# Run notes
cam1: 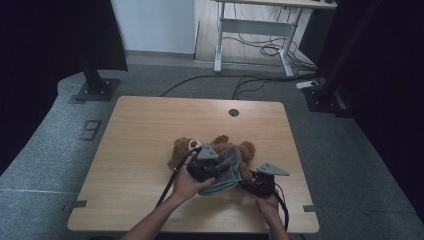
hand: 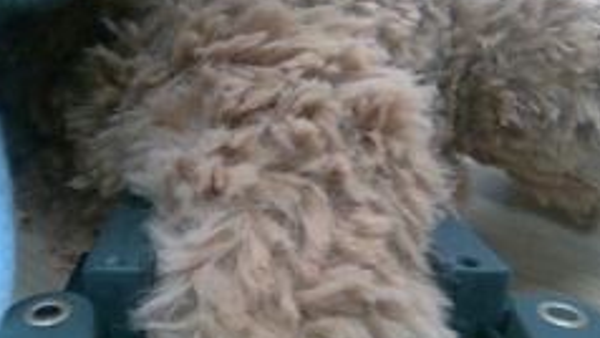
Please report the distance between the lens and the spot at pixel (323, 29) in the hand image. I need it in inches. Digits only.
3.6
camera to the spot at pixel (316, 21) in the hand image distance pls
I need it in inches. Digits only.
3.6
